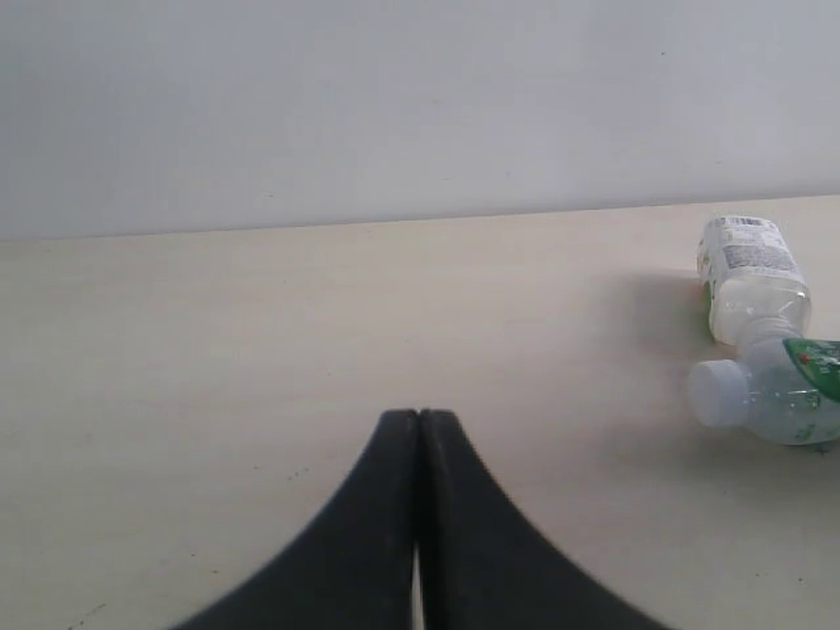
Taken left-right from the claw, the white-label bottle seen at (751, 276) is located 23.9 centimeters to the right.
Looking down the gripper's axis, the fingertips are behind the white-label bottle seen at (751, 276) by 34.2 centimeters.
